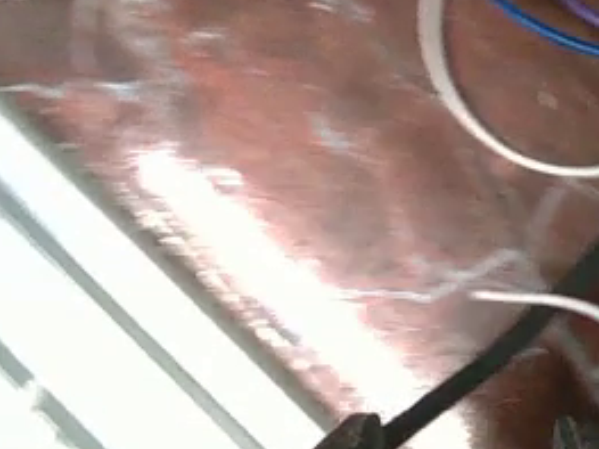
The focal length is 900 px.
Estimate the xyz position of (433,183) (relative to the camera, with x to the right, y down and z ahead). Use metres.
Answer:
(0.028, -0.008, 0.186)

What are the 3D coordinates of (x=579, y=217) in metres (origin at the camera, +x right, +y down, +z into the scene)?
(0.056, -0.002, 0.174)

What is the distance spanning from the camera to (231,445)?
0.204 meters

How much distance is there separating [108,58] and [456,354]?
4.05 inches

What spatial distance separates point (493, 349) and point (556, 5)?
0.070 meters

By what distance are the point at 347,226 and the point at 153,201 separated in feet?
0.151

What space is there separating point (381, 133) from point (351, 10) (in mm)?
26

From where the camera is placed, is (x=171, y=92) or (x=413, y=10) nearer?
(x=413, y=10)

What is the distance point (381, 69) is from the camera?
191 mm

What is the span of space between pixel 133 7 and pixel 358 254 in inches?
2.96

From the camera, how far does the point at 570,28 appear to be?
17.6 centimetres

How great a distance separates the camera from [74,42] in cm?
22.0

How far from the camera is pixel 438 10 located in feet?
0.613

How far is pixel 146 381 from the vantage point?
21.2 centimetres

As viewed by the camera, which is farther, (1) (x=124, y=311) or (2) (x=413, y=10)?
(1) (x=124, y=311)

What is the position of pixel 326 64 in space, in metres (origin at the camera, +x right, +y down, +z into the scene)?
(0.006, -0.033, 0.196)

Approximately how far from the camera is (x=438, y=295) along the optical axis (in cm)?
18.5

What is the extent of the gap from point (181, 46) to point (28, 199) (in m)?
0.052

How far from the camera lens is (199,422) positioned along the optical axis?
207 millimetres

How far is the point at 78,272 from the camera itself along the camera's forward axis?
0.219m
